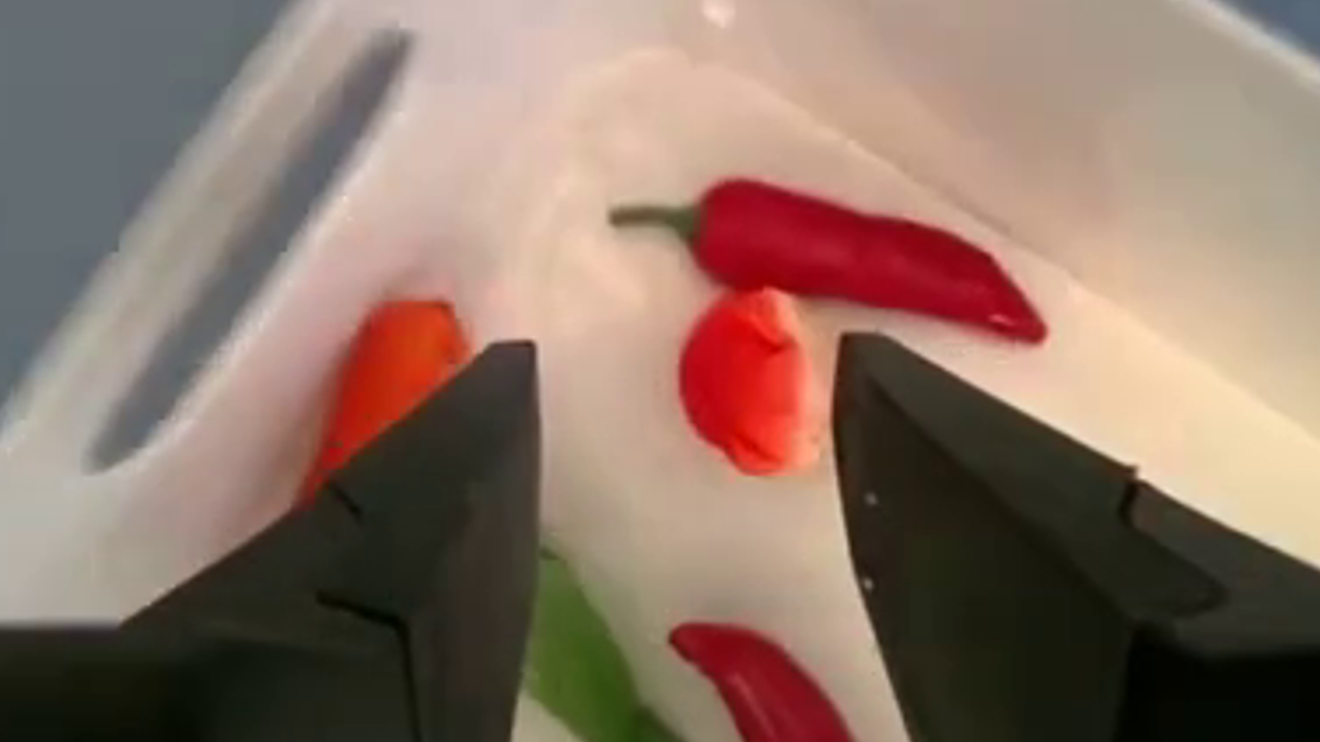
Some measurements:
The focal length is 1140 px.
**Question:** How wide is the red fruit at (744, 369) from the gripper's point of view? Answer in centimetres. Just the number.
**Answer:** 2.0

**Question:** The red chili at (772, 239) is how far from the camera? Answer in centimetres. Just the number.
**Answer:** 17.3

